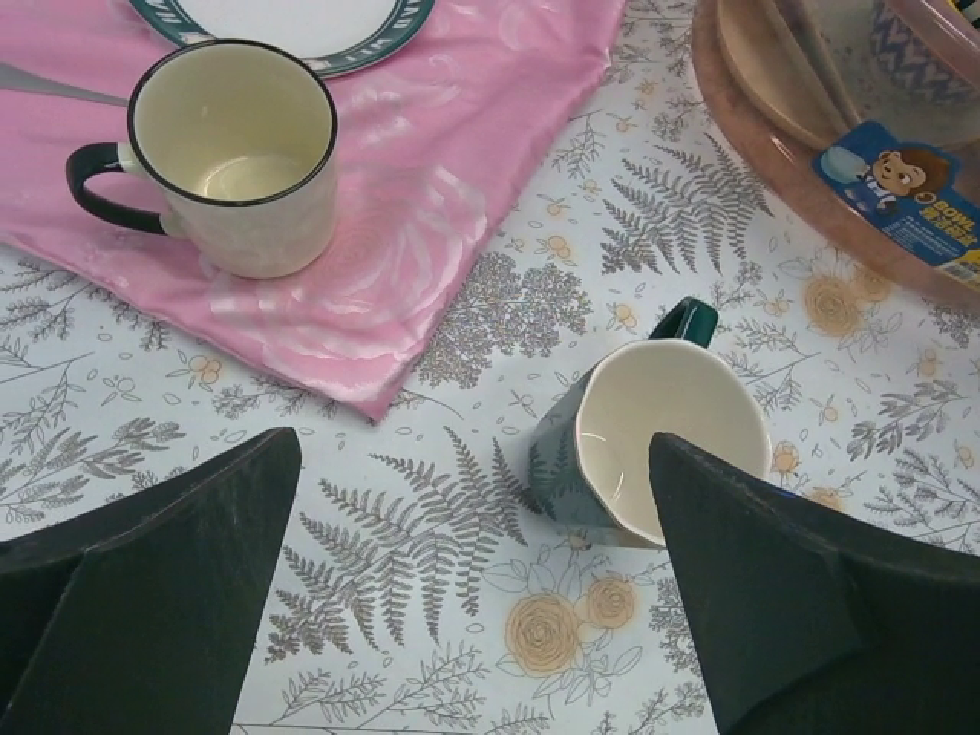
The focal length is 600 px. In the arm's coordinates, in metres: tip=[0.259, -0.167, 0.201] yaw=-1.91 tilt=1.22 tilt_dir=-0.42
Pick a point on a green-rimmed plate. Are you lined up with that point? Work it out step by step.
Green-rimmed plate: pixel (342, 37)
Going straight down, the gripper lands at: (404, 516)
Offset right in the picture ≈ -0.056 m
Offset up in the picture ≈ 0.295 m
Picture right, in the arm's axes = (cos(yaw), sin(yaw)) = (cos(-1.91), sin(-1.91)) = (-0.333, -0.943)
Picture up, in the arm's axes = (-sin(yaw), cos(yaw)) = (0.943, -0.333)
Move = offset right × picture right + offset up × picture up = -0.056 × (-0.333, -0.943) + 0.295 × (0.943, -0.333) = (0.297, -0.045) m
New position = tip + move = (0.259, -0.167) + (0.297, -0.045) = (0.556, -0.212) m
Length of the move = √(0.297² + (-0.045)²) = 0.300 m
Lined up (within 0.02 m)? 0.300 ≥ 0.02, so no
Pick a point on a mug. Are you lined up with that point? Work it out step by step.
Mug: pixel (230, 118)
Going straight down, the gripper lands at: (404, 516)
Offset right in the picture ≈ -0.104 m
Offset up in the picture ≈ 0.193 m
Picture right, in the arm's axes = (cos(yaw), sin(yaw)) = (cos(-1.91), sin(-1.91)) = (-0.333, -0.943)
Picture up, in the arm's axes = (-sin(yaw), cos(yaw)) = (0.943, -0.333)
Move = offset right × picture right + offset up × picture up = -0.104 × (-0.333, -0.943) + 0.193 × (0.943, -0.333) = (0.217, 0.034) m
New position = tip + move = (0.259, -0.167) + (0.217, 0.034) = (0.476, -0.133) m
Length of the move = √(0.217² + 0.034²) = 0.220 m
Lined up (within 0.02 m)? 0.220 ≥ 0.02, so no
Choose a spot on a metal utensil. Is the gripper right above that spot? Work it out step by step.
Metal utensil: pixel (63, 91)
Going straight down, the gripper lands at: (404, 516)
Offset right in the picture ≈ -0.210 m
Offset up in the picture ≈ 0.234 m
Picture right, in the arm's axes = (cos(yaw), sin(yaw)) = (cos(-1.91), sin(-1.91)) = (-0.333, -0.943)
Picture up, in the arm's axes = (-sin(yaw), cos(yaw)) = (0.943, -0.333)
Move = offset right × picture right + offset up × picture up = -0.210 × (-0.333, -0.943) + 0.234 × (0.943, -0.333) = (0.291, 0.120) m
New position = tip + move = (0.259, -0.167) + (0.291, 0.120) = (0.550, -0.047) m
Length of the move = √(0.291² + 0.120²) = 0.315 m
Lined up (within 0.02 m)? 0.315 ≥ 0.02, so no
